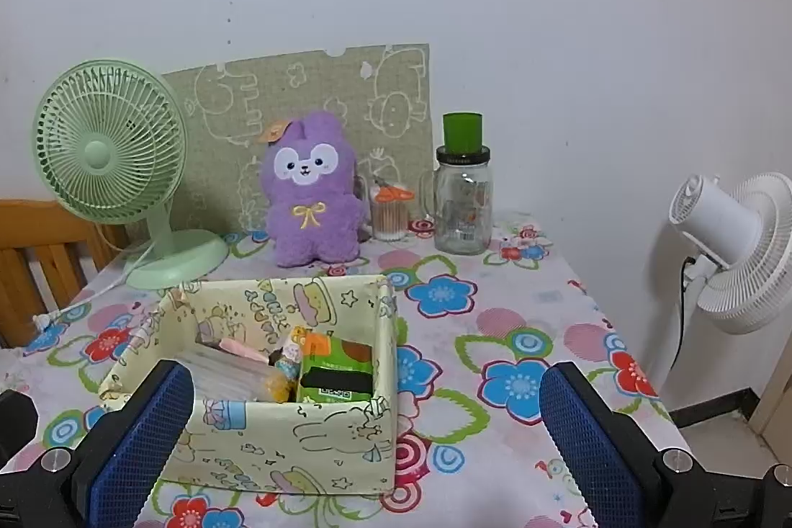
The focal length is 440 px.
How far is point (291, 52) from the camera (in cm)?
61.7
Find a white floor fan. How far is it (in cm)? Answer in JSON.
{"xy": [734, 270], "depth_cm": 52.9}
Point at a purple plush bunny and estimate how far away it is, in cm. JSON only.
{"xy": [315, 218], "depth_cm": 58.2}
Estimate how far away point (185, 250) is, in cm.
63.1
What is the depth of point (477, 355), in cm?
40.5
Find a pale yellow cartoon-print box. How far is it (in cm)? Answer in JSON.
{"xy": [234, 446], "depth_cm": 24.5}
